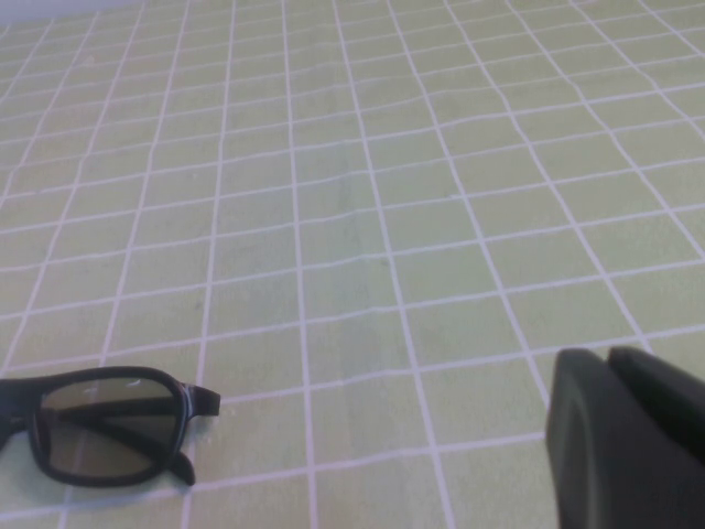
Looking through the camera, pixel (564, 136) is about 412 millimetres away.
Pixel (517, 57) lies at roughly 495 millimetres from the camera.
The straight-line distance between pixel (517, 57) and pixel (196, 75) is 254 millimetres.
